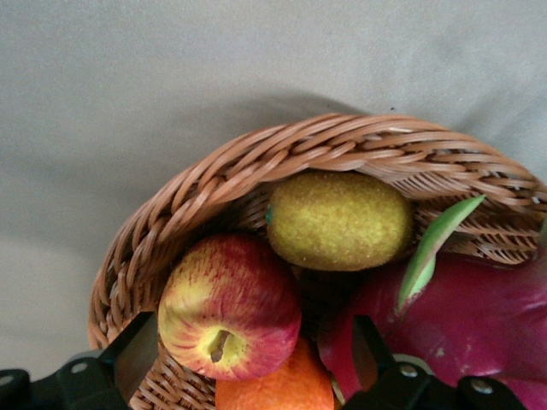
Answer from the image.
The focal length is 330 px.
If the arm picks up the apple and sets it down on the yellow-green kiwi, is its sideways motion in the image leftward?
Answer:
no
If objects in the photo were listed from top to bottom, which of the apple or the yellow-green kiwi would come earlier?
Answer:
the yellow-green kiwi
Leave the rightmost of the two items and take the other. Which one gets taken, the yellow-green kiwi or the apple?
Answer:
the apple
